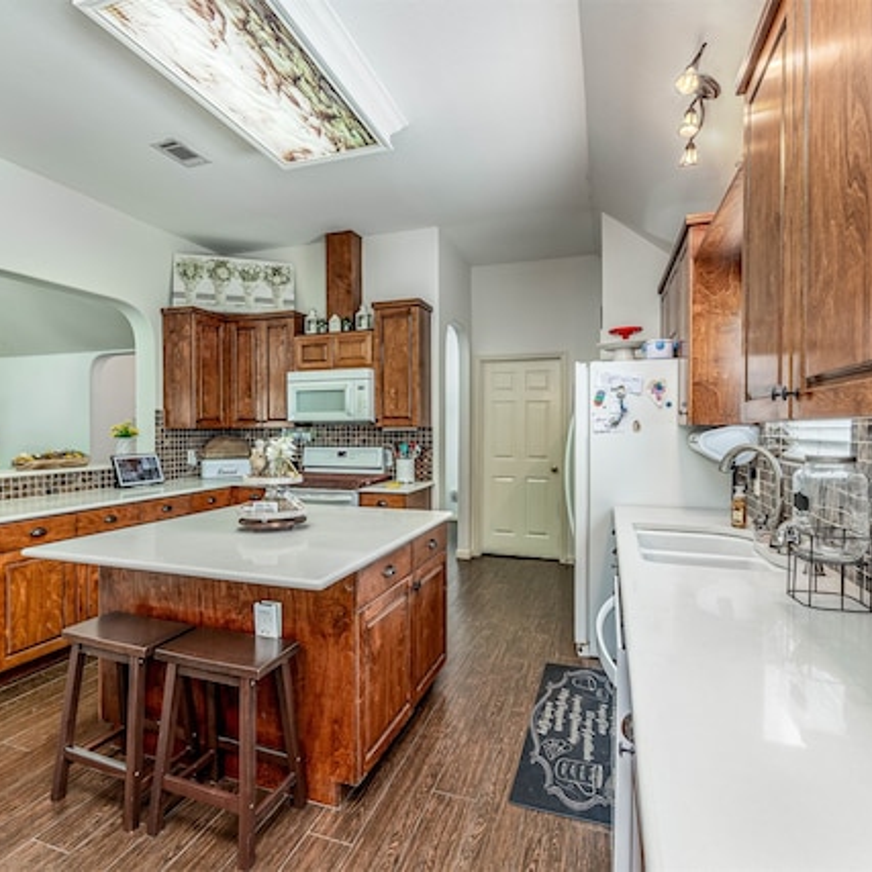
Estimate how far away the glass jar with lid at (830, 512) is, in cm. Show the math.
Edge pixels: (830, 462), (830, 564)
Real size ≈ 29.6 cm
Size in pixels = 564 − 462 = 102 px
Focal length ≈ 540 px
Depth = focal length × real size ÷ size in pixels = 540 × 29.6 ÷ 102 = 156.7 cm
